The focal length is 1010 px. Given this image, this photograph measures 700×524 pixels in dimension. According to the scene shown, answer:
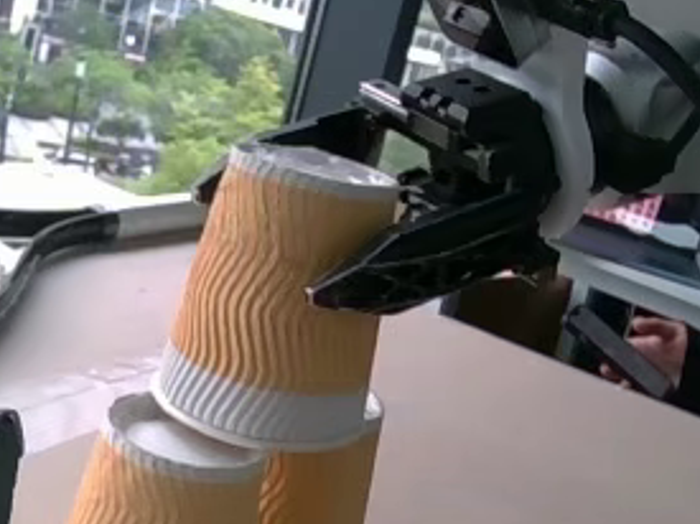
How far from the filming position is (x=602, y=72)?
37.7cm

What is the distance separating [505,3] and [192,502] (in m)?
0.183

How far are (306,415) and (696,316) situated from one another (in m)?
0.924

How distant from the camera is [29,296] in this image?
2.039 ft

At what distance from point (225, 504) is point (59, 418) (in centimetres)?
20.6

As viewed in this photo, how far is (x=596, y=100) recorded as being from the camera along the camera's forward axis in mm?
371

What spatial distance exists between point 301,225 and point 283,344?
3.7 centimetres

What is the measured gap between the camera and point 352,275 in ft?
1.002

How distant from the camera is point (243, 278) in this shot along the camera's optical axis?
12.10 inches

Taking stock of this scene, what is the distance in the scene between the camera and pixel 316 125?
0.369 metres

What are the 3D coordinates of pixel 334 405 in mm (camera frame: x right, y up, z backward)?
(-5, -46, -322)

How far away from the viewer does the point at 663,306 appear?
1.171 meters

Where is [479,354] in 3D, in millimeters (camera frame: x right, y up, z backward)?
(98, -72, -776)

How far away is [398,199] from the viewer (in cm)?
32.0

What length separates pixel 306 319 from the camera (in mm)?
309

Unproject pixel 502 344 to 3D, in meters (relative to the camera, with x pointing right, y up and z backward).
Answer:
(0.121, -0.067, -0.811)
